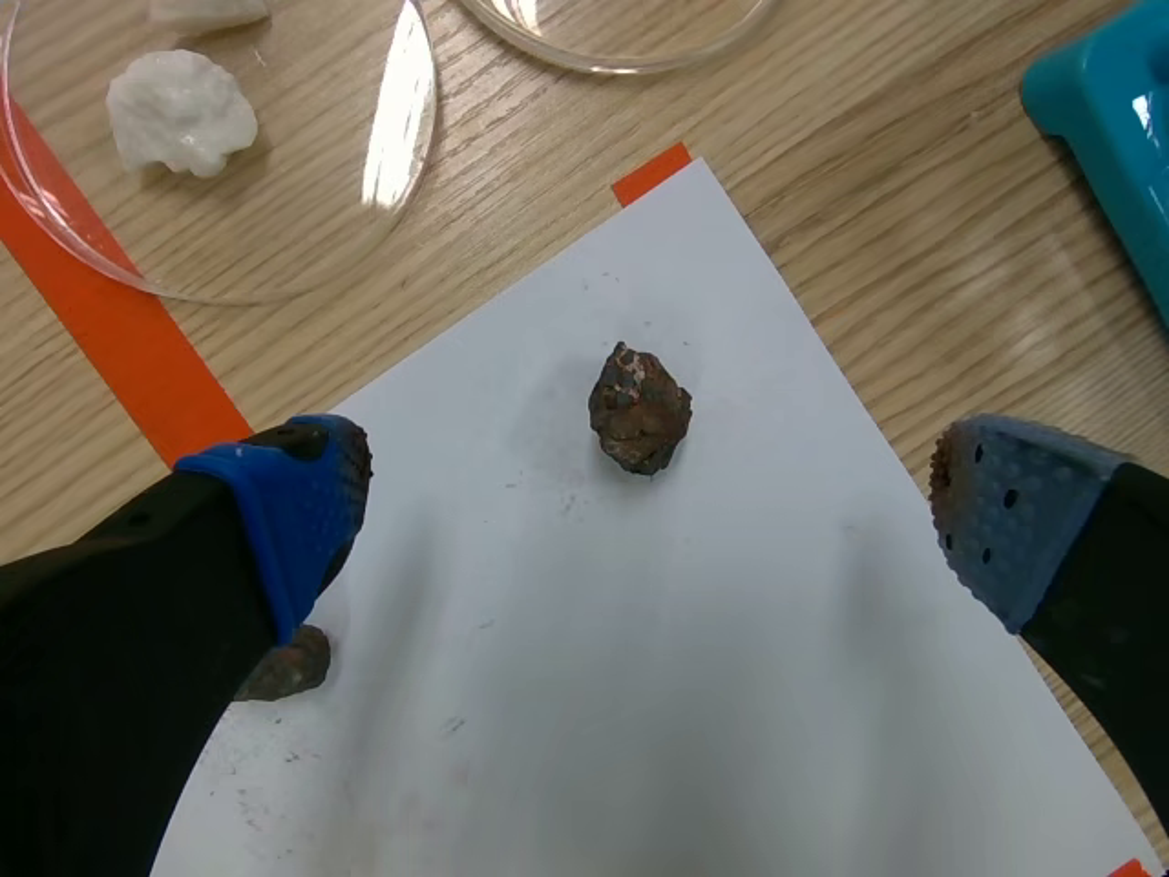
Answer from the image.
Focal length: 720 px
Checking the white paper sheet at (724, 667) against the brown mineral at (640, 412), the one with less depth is the brown mineral.
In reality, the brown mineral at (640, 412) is 21 millimetres wide.
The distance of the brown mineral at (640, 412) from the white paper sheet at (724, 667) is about 66 millimetres.
